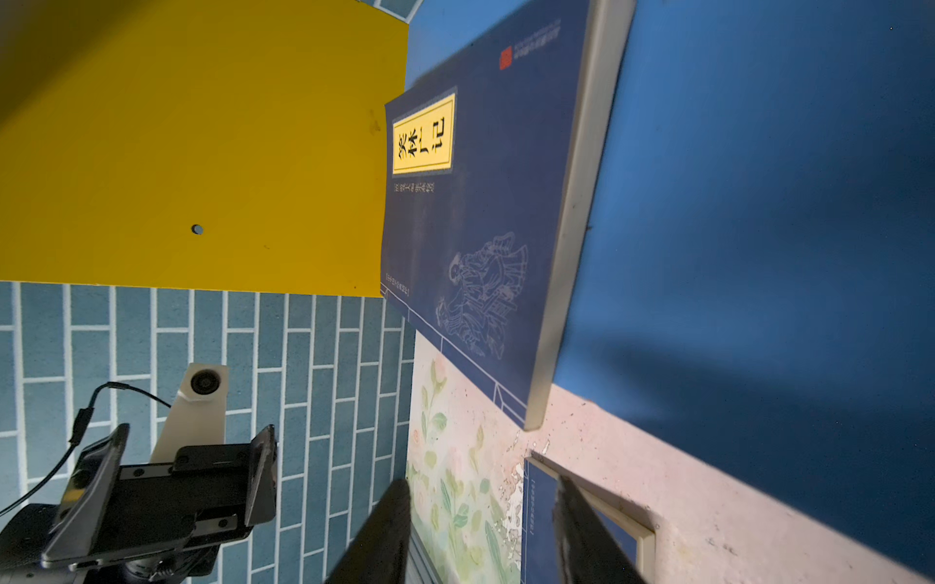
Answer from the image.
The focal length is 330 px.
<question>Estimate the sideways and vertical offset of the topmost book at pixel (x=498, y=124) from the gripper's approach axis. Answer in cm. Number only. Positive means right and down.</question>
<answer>0.9, -8.8</answer>
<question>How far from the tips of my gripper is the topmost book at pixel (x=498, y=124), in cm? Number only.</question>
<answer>12.2</answer>
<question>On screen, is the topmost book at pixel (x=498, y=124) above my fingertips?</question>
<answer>yes</answer>
